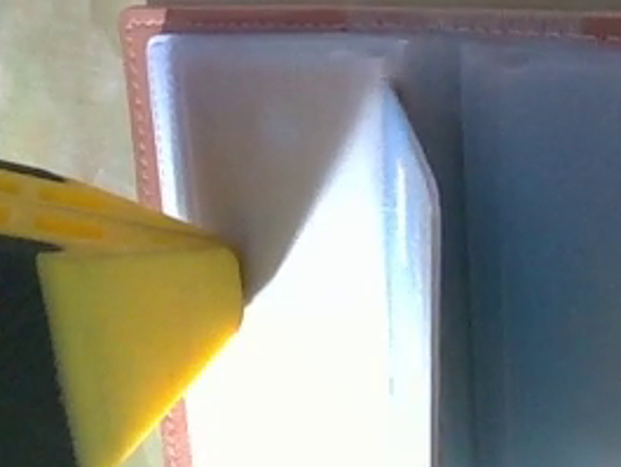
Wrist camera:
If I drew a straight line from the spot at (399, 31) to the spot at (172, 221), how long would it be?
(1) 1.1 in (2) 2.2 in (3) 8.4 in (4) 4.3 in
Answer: (2) 2.2 in
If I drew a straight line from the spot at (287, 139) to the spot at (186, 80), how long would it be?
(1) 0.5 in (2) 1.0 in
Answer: (2) 1.0 in
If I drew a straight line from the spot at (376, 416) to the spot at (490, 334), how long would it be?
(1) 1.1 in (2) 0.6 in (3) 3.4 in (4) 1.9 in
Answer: (1) 1.1 in
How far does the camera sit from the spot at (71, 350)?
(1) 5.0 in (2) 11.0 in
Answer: (1) 5.0 in
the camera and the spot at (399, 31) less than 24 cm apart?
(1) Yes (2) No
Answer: (1) Yes
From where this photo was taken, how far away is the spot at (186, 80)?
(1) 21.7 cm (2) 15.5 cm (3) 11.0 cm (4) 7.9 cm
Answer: (2) 15.5 cm
